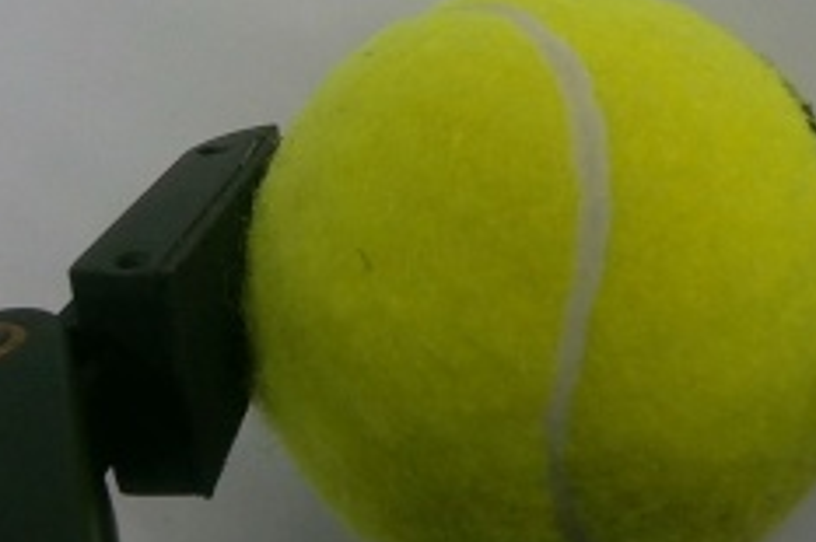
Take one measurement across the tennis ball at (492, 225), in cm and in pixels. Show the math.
True span ≈ 6.2 cm
Opposite edges: (336, 69), (784, 517)
Span in the image = √((784 − 336)² + (517 − 69)²) = 634 px
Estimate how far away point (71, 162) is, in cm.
12.4
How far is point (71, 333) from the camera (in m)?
0.072
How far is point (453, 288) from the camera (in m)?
0.066
